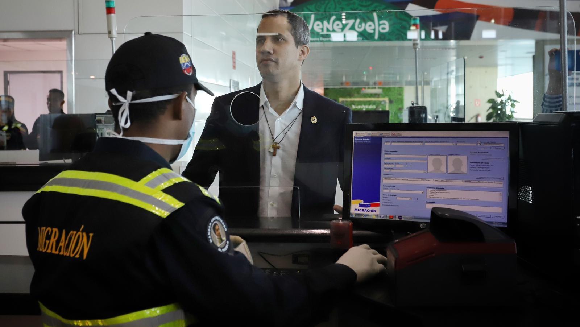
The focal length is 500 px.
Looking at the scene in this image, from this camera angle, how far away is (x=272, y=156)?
2.16 meters

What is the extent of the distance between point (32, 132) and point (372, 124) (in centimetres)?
370

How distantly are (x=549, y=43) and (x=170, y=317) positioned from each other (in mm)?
2522

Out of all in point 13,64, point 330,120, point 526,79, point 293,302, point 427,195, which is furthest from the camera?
point 13,64

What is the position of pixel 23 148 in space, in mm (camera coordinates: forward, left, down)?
(3854, 2073, -120)

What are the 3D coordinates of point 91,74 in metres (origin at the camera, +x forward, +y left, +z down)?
(4.34, 1.73, -0.78)

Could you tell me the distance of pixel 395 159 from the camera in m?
1.52

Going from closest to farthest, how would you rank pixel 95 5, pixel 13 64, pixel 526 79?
pixel 526 79 → pixel 95 5 → pixel 13 64

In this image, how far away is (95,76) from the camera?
4.29m

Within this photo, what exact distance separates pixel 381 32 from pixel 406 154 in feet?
4.21

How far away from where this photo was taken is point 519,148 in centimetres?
144

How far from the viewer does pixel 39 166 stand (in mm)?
3000

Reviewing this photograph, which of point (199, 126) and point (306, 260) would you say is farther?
point (199, 126)

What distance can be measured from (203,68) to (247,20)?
354 millimetres

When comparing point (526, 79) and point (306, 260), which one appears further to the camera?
point (526, 79)

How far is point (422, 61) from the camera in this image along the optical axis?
3.21 m

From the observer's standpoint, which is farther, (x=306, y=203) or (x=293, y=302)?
(x=306, y=203)

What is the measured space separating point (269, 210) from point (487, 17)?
149 centimetres

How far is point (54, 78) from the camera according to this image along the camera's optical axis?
7.84 meters

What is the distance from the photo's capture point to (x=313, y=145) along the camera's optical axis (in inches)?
84.1

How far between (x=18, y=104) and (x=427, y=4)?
5031 mm

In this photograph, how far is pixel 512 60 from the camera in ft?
9.61

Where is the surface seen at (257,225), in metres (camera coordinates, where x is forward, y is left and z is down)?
(1.76, 0.12, 0.22)
